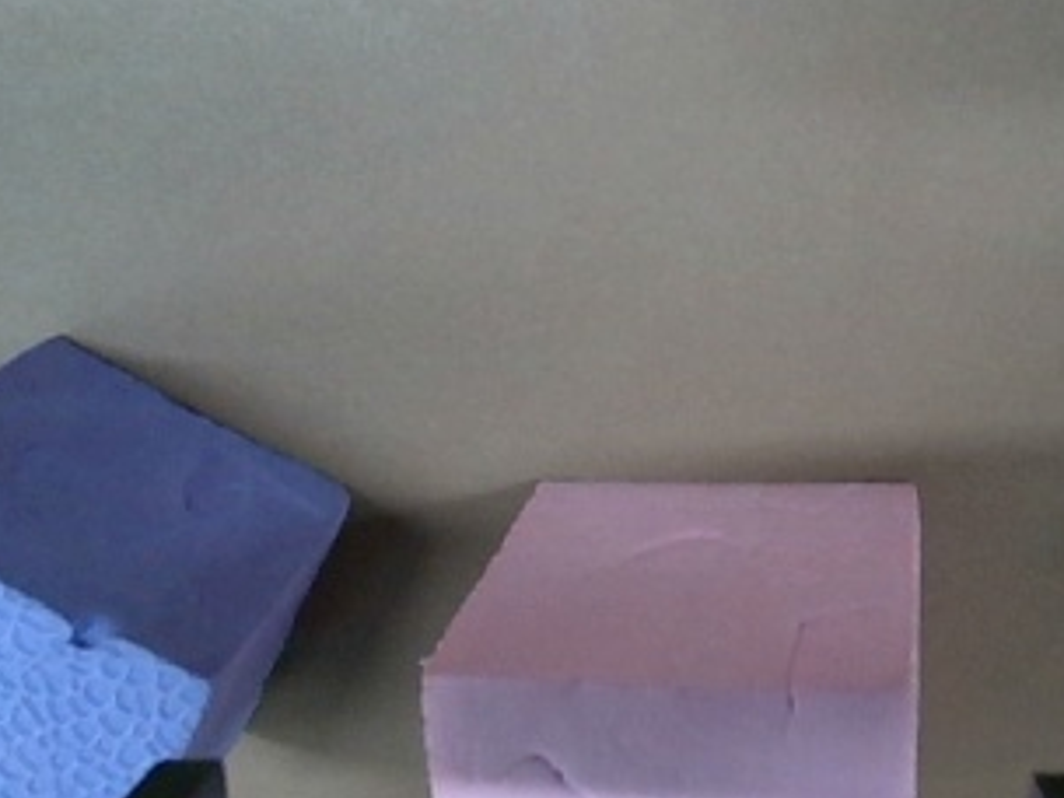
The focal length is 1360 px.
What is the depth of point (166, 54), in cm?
21.0
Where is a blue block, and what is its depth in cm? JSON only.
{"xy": [40, 596], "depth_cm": 17.7}
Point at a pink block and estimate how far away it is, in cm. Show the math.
Pixel: (677, 680)
Opposite edges: (430, 768), (913, 775)
Span in pixels = √((913 − 430)² + (775 − 768)²) = 483 px
True span ≈ 6.2 cm
Depth = focal length × true span / span in pixels = 1360 × 6.2 / 483 = 17.5 cm
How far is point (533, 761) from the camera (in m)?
0.175
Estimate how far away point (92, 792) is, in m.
0.183
